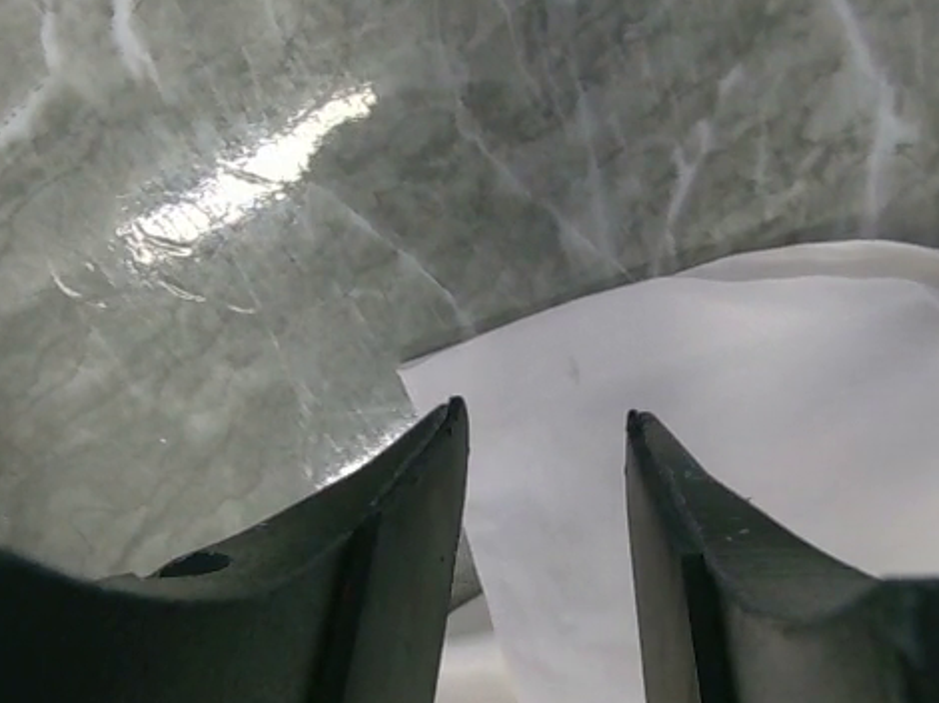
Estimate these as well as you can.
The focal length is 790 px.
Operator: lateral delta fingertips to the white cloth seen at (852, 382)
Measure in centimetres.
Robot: right: 8.5 cm
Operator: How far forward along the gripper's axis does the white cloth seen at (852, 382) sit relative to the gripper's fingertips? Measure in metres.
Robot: 0.052 m
